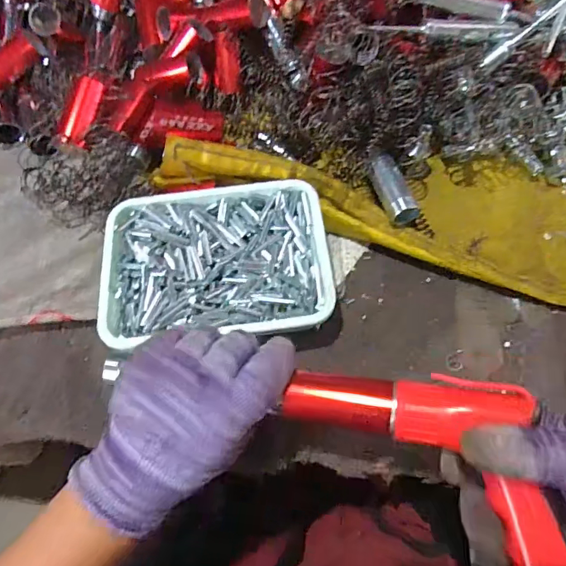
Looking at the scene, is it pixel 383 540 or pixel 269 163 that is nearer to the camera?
pixel 269 163

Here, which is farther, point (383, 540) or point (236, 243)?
point (383, 540)

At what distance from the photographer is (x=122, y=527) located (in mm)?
256

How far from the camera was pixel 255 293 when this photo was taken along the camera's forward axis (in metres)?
0.35

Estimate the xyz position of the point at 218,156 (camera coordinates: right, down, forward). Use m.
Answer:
(-0.054, -0.105, 0.361)

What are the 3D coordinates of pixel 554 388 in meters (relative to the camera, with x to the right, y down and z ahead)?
(0.200, 0.077, 0.337)

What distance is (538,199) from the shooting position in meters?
0.40

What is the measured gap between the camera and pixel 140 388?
25.2 cm

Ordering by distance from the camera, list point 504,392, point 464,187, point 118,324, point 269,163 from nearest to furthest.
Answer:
point 504,392 → point 118,324 → point 269,163 → point 464,187

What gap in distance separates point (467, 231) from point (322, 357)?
0.564 feet

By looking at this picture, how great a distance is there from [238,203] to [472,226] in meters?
0.21

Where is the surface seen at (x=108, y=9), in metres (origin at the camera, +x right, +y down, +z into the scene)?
(-0.196, -0.306, 0.471)

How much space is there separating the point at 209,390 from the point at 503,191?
321 millimetres

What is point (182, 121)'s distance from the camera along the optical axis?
38.1 centimetres

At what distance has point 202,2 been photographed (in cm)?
46.9

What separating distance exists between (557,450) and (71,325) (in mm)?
336

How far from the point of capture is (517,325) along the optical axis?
357mm

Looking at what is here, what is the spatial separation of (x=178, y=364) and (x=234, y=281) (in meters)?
0.12

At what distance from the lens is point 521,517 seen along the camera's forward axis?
22.7 cm

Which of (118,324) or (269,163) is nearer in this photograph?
(118,324)

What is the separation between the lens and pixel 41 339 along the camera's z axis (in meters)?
0.36

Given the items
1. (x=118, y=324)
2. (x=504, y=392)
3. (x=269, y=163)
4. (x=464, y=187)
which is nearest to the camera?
(x=504, y=392)

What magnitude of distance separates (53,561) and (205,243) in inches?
8.74
